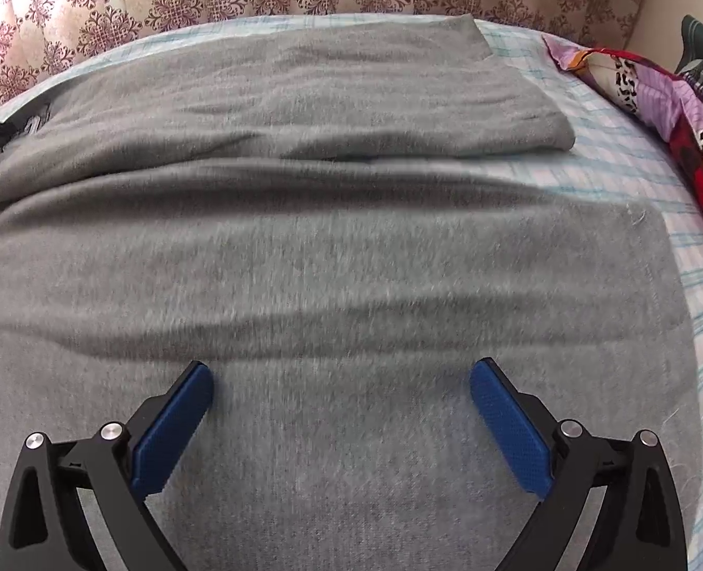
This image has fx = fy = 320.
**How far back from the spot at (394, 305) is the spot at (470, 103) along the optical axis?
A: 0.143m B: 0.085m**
B

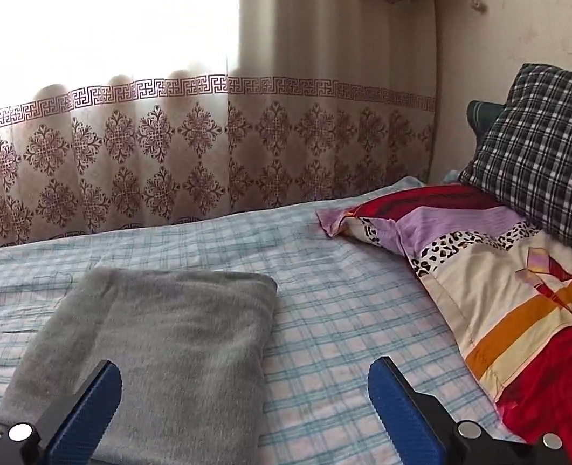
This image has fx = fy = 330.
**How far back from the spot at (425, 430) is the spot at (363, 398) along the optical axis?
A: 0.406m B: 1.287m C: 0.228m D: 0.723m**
C

